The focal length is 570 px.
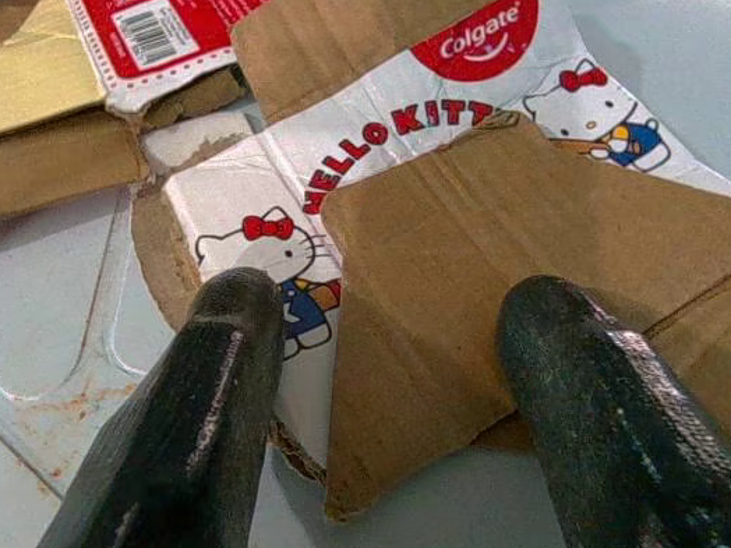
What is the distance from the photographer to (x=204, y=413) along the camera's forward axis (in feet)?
0.212

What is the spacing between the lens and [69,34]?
0.529ft

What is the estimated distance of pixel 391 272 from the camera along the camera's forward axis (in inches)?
4.69

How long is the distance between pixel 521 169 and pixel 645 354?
0.072m

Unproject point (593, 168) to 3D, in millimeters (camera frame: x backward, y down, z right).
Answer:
(-132, -25, 53)

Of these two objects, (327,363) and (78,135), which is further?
(78,135)

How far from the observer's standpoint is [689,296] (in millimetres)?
110

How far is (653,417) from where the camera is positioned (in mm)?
64

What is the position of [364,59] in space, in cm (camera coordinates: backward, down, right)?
(-14.4, -5.6, 0.0)

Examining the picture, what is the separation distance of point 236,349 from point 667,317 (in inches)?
3.21

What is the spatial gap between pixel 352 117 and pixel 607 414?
0.096m

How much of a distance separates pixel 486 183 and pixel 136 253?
0.271 feet

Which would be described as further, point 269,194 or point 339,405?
point 269,194

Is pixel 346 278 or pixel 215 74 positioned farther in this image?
pixel 215 74

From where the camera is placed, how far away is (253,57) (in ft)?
0.492

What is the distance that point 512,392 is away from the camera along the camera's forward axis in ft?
0.314

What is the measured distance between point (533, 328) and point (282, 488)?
0.164ft

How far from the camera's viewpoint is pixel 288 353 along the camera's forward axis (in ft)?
0.355

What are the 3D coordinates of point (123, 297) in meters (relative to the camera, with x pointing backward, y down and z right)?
(-0.124, 0.005, -0.053)

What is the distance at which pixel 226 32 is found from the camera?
158 mm

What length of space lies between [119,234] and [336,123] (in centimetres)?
5.9
